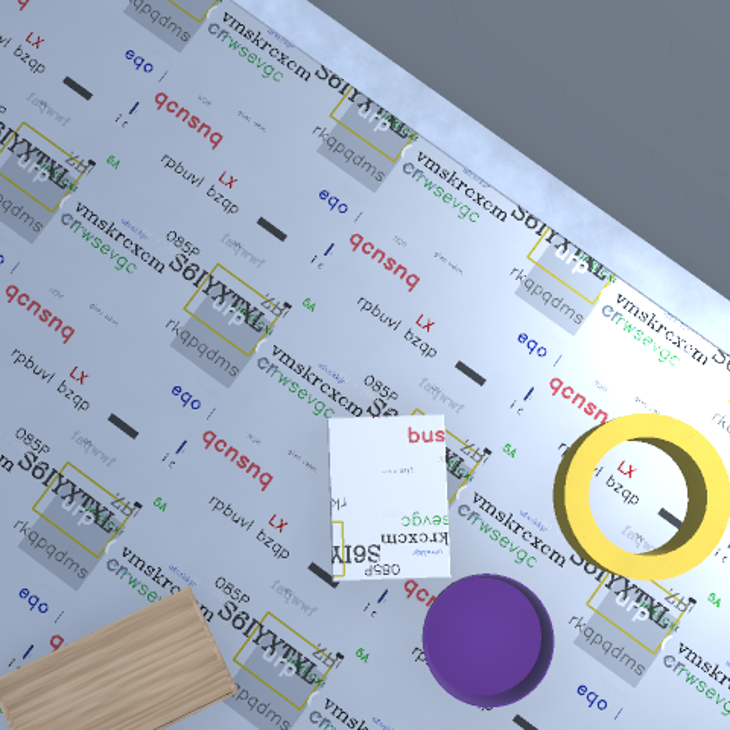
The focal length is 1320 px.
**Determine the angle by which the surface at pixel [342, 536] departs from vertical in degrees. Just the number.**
90

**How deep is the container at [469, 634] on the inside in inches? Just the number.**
1.2

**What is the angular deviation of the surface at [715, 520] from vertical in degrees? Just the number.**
90

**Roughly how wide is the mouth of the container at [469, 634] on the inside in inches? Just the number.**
3.2

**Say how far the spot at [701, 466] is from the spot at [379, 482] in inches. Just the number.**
8.2

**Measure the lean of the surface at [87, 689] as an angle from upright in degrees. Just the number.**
90

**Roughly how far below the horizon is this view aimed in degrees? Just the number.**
84

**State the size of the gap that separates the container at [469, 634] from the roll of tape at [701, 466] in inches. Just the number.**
1.7

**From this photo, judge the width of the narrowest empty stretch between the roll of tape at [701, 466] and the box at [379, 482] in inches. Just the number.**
2.9

